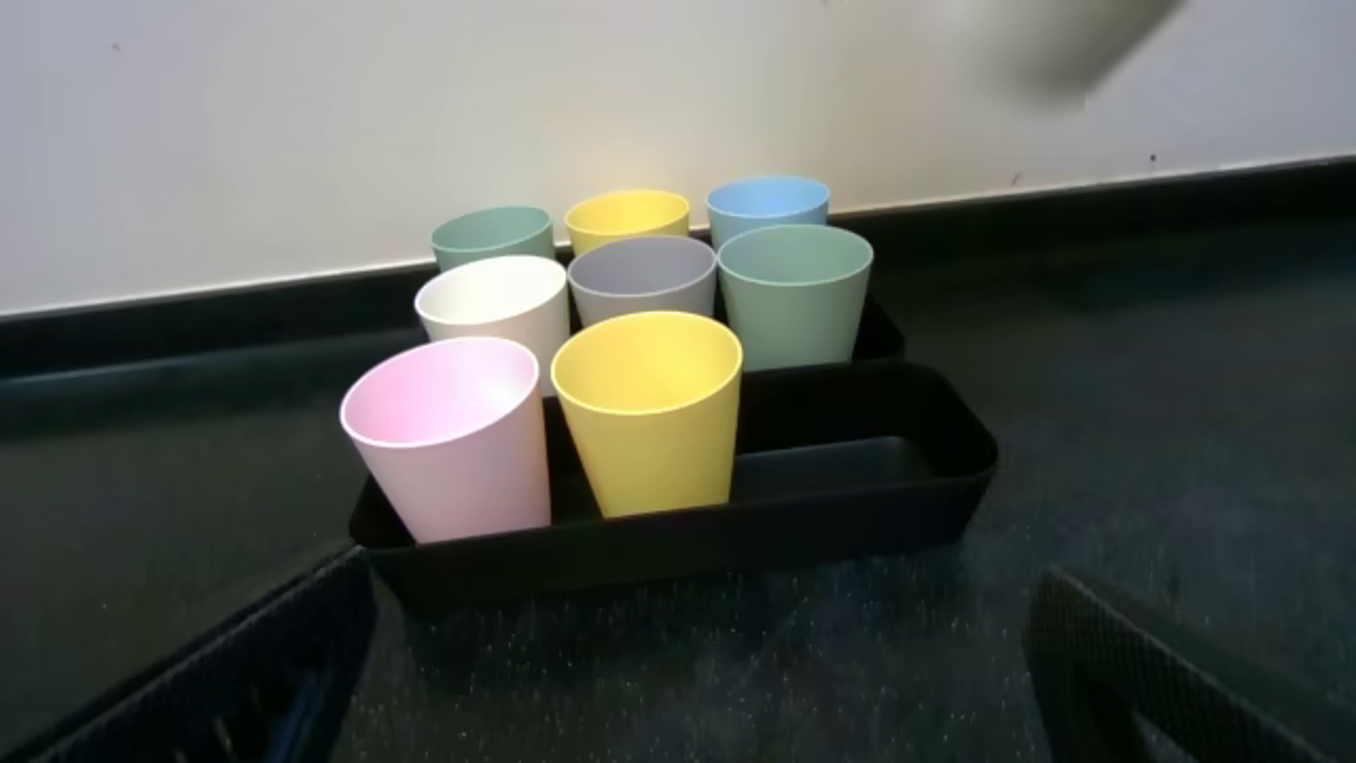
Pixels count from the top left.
the on-screen vertical direction for getting the grey cup located at (x=643, y=274) to the pink cup located at (x=439, y=412) is down
The horizontal direction the grey cup located at (x=643, y=274) must move in the image to reach the pink cup located at (x=439, y=412) is left.
For the black tray located at (x=869, y=452) to get to the grey cup located at (x=643, y=274), it must be dragged across the image to the left.
